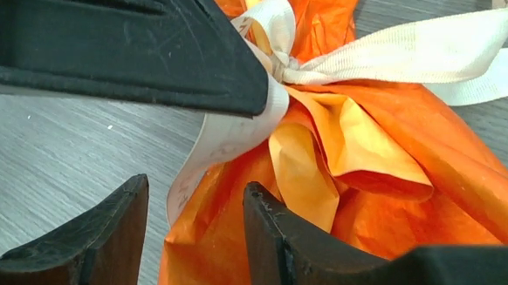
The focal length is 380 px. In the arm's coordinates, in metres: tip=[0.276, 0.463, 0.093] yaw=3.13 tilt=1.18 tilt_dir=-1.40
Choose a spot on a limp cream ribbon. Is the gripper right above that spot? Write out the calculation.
Limp cream ribbon: at (444, 54)
Going straight down, the gripper lands at: (207, 195)
Error right in the image: about 0.094 m
Error up in the image: about 0.046 m
Image right, in the arm's axes = (cos(yaw), sin(yaw)) = (cos(3.13), sin(3.13)) = (-1.000, 0.012)
Image up, in the arm's axes = (-sin(yaw), cos(yaw)) = (-0.012, -1.000)
Move = error right * image right + error up * image up = 0.094 * (-1.000, 0.012) + 0.046 * (-0.012, -1.000) = (-0.095, -0.045) m
Target = tip + move = (0.276, 0.463) + (-0.095, -0.045) = (0.181, 0.418) m
Distance to move = sqrt((-0.095)^2 + (-0.045)^2) = 0.105 m
Lined up (within 0.02 m)? 0.105 >= 0.02, so no
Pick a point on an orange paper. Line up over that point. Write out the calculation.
Orange paper: at (377, 166)
Going straight down, the gripper lands at: (207, 195)
Error right in the image: about 0.067 m
Error up in the image: about 0.003 m
Image right, in the arm's axes = (cos(yaw), sin(yaw)) = (cos(3.13), sin(3.13)) = (-1.000, 0.012)
Image up, in the arm's axes = (-sin(yaw), cos(yaw)) = (-0.012, -1.000)
Move = error right * image right + error up * image up = 0.067 * (-1.000, 0.012) + 0.003 * (-0.012, -1.000) = (-0.067, -0.002) m
Target = tip + move = (0.276, 0.463) + (-0.067, -0.002) = (0.209, 0.461) m
Distance to move = sqrt((-0.067)^2 + (-0.002)^2) = 0.067 m
Lined up already (within 0.02 m)? 0.067 >= 0.02, so no
